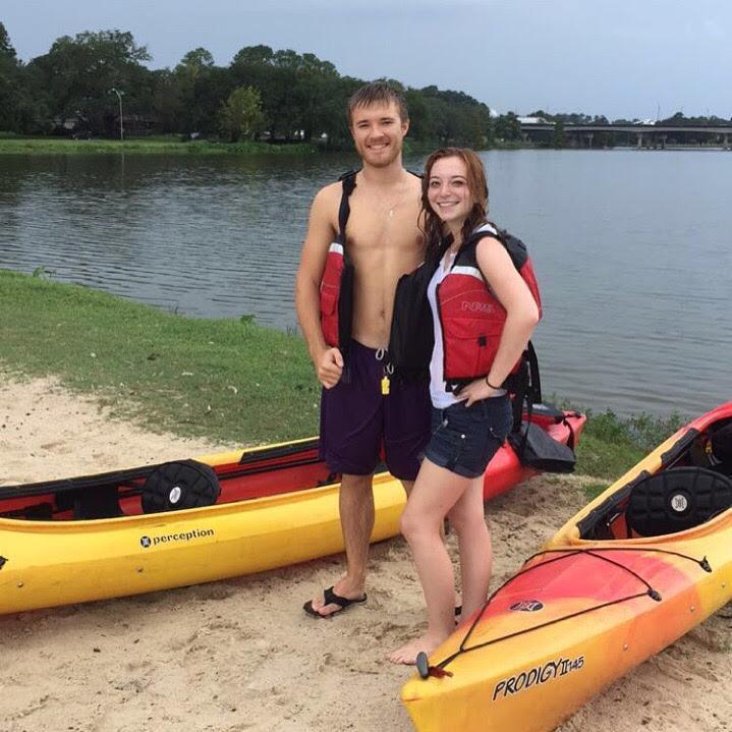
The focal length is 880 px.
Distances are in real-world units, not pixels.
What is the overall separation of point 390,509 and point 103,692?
1717 millimetres

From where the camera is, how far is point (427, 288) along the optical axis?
3.02 metres

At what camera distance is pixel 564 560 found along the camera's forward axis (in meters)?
3.55

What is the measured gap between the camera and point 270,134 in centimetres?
7781

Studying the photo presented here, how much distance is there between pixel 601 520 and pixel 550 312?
9461 mm

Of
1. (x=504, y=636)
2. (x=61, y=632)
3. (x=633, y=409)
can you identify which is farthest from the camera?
(x=633, y=409)

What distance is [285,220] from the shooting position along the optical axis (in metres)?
24.1

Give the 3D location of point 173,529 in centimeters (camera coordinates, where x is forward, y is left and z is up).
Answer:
(397, 87, -74)

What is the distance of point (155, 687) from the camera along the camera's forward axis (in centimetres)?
332

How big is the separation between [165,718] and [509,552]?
2080 millimetres

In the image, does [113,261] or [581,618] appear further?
[113,261]

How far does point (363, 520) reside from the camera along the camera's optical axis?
371 cm

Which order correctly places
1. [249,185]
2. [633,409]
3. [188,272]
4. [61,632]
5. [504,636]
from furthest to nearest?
[249,185] > [188,272] > [633,409] > [61,632] > [504,636]

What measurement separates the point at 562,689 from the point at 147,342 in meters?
6.23

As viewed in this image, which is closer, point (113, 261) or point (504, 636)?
point (504, 636)

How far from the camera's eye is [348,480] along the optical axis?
3.60 metres

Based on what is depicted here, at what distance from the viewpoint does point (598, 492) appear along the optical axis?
18.0ft

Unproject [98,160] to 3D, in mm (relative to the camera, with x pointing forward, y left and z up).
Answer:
(50156, 15263, 11723)

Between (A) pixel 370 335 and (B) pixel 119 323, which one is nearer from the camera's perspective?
(A) pixel 370 335

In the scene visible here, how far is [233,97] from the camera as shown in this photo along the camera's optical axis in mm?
72125

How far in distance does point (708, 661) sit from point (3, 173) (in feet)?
133

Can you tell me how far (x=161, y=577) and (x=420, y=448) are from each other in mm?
1429

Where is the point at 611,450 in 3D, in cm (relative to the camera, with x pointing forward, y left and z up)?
(650, -181, -62)
